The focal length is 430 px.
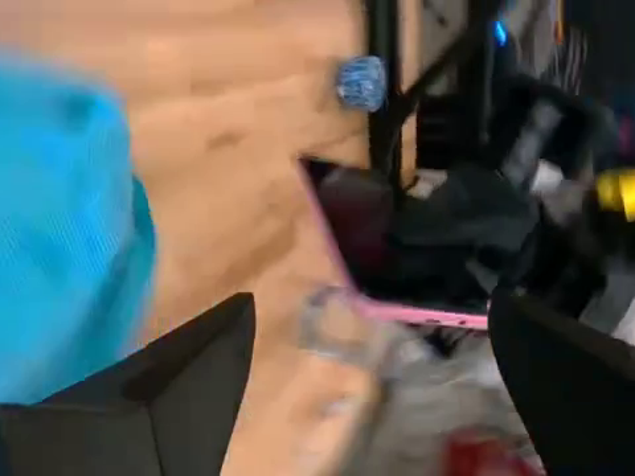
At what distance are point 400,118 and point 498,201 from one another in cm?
35.4

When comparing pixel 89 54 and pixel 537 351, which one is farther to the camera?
pixel 89 54

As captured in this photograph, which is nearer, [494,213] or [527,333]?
[527,333]

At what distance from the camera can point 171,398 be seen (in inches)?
2.41

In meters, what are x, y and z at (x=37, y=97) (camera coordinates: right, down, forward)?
(-0.131, -0.066, 0.207)

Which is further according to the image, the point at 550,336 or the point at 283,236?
the point at 283,236

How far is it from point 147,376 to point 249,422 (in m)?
0.445

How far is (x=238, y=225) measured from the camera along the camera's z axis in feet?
1.283

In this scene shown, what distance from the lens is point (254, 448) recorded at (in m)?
0.489

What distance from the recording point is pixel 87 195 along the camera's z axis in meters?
0.215

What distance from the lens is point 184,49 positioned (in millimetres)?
305

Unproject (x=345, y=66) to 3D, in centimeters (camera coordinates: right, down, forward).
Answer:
(3.3, -19.3, 48.4)

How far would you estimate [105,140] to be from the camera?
0.721 ft

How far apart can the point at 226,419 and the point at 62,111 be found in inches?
7.44

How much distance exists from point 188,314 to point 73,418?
33.1cm

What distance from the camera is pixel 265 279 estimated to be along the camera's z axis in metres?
0.442

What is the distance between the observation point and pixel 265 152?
401 mm
